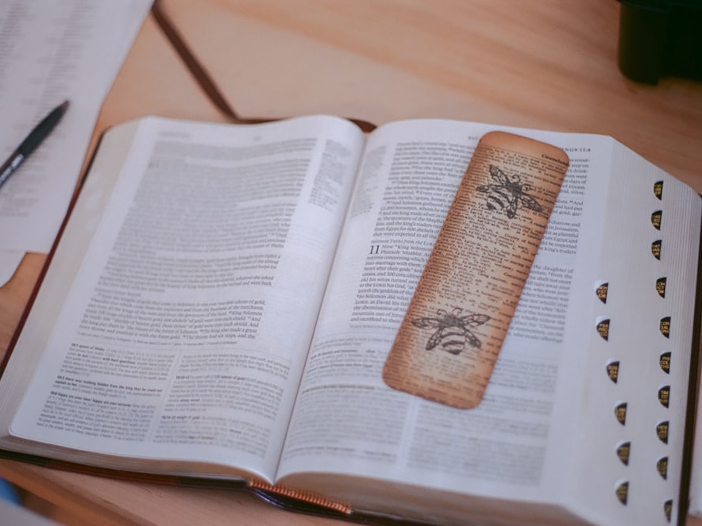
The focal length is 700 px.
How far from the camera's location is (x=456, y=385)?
488 mm

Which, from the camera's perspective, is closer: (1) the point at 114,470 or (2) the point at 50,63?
(1) the point at 114,470

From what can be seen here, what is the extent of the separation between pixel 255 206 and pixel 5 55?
398 millimetres

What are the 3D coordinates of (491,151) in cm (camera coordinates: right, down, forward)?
(12, -9, 58)

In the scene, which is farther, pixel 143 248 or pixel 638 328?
pixel 143 248

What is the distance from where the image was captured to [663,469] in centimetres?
48

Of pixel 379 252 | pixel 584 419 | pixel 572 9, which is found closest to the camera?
pixel 584 419

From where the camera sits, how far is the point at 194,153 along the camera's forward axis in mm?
661

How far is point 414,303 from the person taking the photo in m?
0.53

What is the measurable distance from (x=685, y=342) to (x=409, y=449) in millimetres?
227

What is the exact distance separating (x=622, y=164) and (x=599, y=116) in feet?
0.35

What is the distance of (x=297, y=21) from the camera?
0.75 m

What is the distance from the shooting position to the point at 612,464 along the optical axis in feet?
1.52

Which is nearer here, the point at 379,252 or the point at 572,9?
the point at 379,252

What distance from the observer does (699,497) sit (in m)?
0.48

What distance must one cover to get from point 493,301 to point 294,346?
157mm

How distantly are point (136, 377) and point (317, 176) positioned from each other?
23 cm

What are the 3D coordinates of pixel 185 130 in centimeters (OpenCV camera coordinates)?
(-16, -13, 67)

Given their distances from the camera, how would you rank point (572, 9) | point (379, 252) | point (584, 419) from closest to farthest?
1. point (584, 419)
2. point (379, 252)
3. point (572, 9)

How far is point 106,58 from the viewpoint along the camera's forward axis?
0.76 meters

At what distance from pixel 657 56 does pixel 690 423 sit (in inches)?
12.6

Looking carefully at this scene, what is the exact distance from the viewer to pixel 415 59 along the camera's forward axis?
708 mm

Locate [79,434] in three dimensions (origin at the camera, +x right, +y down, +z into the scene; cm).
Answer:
(-21, 13, 53)
